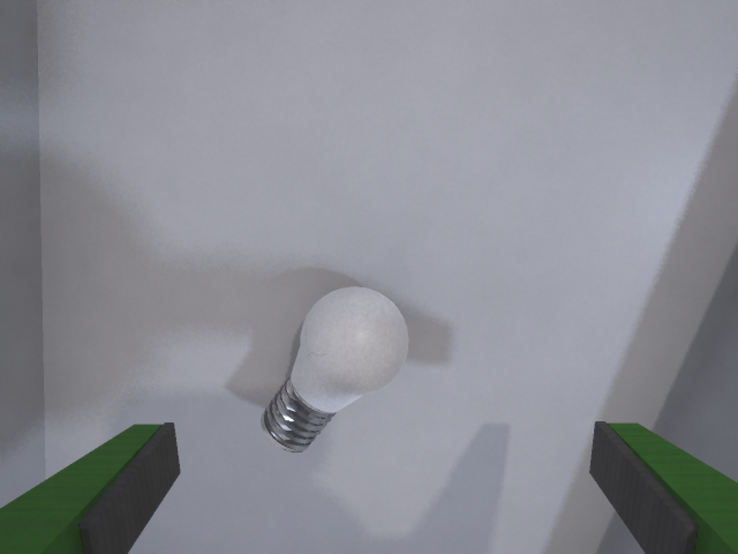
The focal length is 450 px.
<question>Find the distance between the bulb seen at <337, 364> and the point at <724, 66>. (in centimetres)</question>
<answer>11.9 centimetres.</answer>
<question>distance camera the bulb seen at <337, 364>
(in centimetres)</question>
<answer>10.8 centimetres.</answer>
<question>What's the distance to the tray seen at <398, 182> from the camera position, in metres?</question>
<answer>0.123 metres.</answer>
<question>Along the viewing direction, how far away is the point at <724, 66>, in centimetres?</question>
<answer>11.0 centimetres.</answer>
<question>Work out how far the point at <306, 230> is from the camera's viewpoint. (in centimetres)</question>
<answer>12.8 centimetres.</answer>
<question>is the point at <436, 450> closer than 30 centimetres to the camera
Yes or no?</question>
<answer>Yes.</answer>
